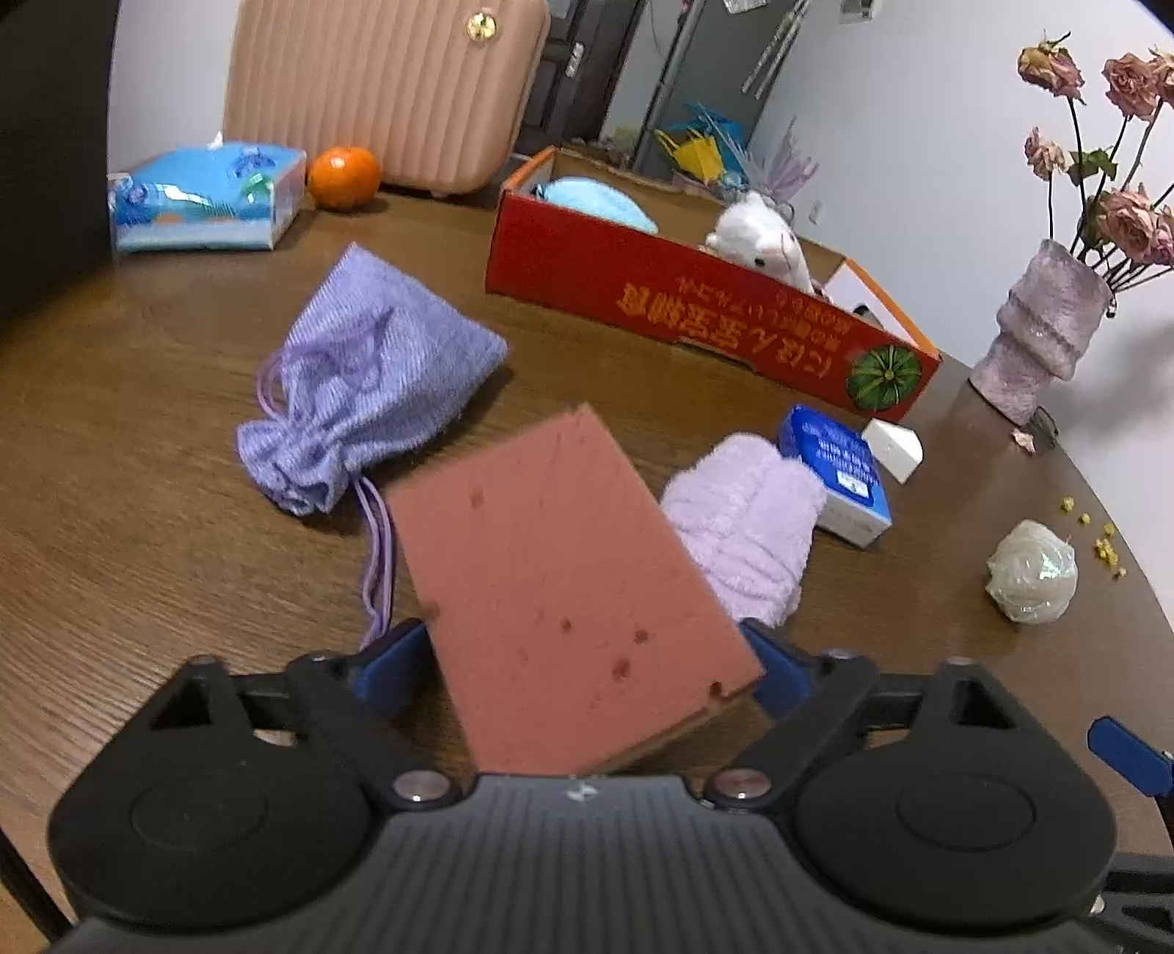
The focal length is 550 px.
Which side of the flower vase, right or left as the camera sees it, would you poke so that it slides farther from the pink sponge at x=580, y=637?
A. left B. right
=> A. left
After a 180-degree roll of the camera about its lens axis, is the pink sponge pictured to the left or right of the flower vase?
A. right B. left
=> A. right
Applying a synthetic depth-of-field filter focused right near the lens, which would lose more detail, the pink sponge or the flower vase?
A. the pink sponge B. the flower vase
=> B. the flower vase
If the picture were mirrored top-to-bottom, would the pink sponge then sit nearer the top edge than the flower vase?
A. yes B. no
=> A. yes
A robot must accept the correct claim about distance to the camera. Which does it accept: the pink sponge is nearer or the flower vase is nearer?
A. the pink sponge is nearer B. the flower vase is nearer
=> A. the pink sponge is nearer
